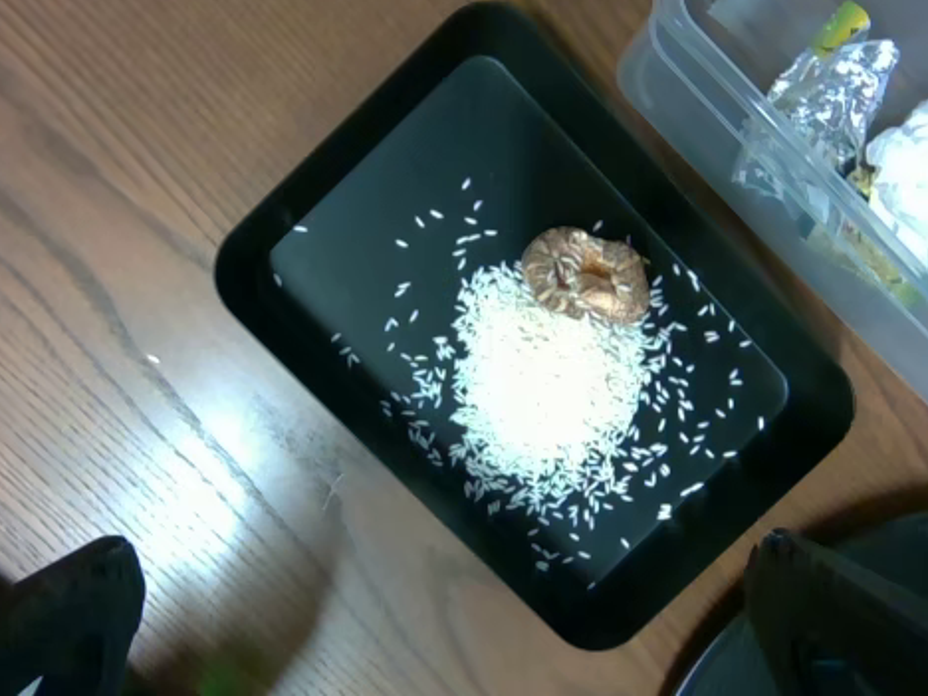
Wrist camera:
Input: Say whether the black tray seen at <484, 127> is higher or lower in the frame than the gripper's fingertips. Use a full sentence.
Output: The black tray seen at <484, 127> is higher in the frame.
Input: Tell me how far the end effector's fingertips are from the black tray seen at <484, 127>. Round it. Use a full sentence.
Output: Measured from the fingertips, the black tray seen at <484, 127> is 27 cm away.
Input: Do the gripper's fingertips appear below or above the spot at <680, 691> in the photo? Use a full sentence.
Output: In the photo, the gripper's fingertips are above the spot at <680, 691>.
